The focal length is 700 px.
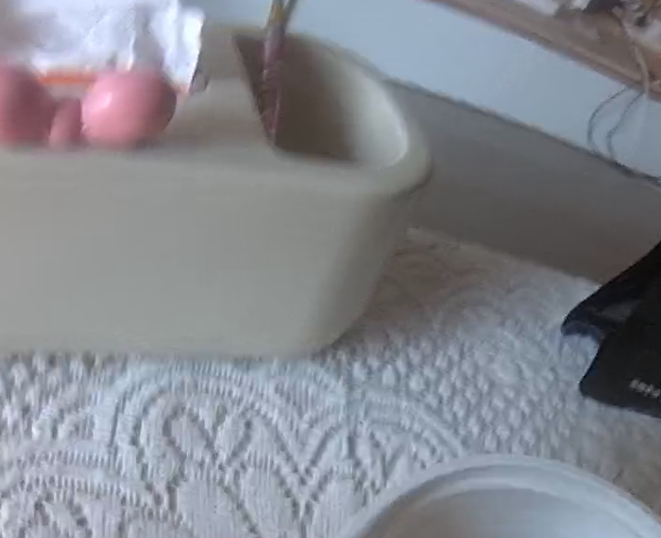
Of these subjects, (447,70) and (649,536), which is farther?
(447,70)

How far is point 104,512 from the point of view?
0.226 meters

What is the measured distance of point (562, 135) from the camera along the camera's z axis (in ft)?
5.525

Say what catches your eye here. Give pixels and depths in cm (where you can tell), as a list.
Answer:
- tissue box (107, 231): 22.1 cm
- lace tablecloth (107, 466)

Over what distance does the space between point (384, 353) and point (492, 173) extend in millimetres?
1194

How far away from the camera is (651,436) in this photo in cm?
36.0

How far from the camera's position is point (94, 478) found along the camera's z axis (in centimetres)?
23.4

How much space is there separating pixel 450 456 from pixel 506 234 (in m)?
1.065

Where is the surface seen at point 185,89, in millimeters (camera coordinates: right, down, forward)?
(-52, -66, 244)

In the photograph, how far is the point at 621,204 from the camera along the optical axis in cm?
161.1

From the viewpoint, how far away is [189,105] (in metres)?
0.238

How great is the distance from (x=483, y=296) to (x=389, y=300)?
0.066 m

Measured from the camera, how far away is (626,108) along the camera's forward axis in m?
1.627

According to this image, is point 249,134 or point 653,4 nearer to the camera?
point 249,134

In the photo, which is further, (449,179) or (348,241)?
(449,179)

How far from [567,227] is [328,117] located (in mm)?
1219

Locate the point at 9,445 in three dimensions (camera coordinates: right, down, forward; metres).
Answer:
(-0.118, 0.060, 0.230)

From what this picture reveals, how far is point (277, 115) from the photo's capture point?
11.14 inches
